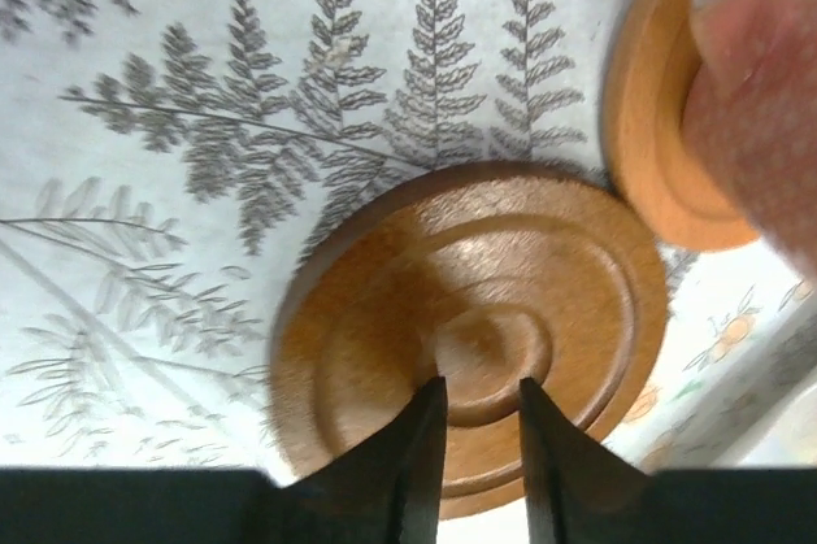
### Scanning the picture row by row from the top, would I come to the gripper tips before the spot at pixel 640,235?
No.

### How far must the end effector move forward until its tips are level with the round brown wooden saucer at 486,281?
0.7cm more.

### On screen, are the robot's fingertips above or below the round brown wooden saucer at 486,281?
In the image, the robot's fingertips are below the round brown wooden saucer at 486,281.

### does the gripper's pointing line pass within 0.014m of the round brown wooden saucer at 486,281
No

